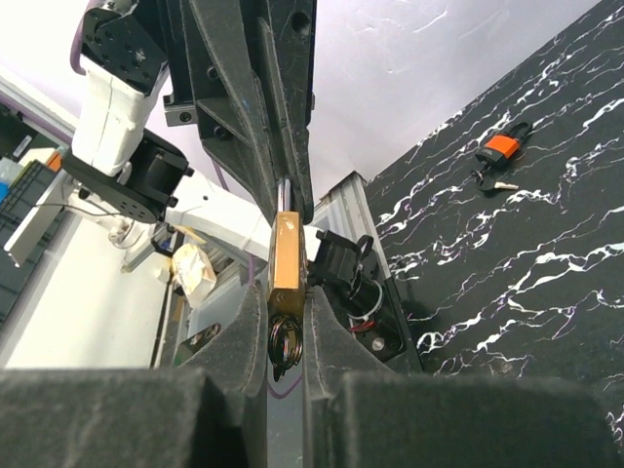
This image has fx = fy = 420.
Depth reading at the spot at (309, 216)?
17.1 cm
Please report the distance between the lens and the spot at (538, 206).
53.9 cm
Estimate depth: the orange padlock seen at (500, 148).
60.5 cm
Out of the spot at (53, 325) and the spot at (548, 143), which one is the farther away?
The spot at (53, 325)
the depth at the spot at (331, 89)?
75.3 cm
As seen in the photo, which lies farther from the camera: the spot at (607, 212) or the spot at (159, 287)?
The spot at (159, 287)
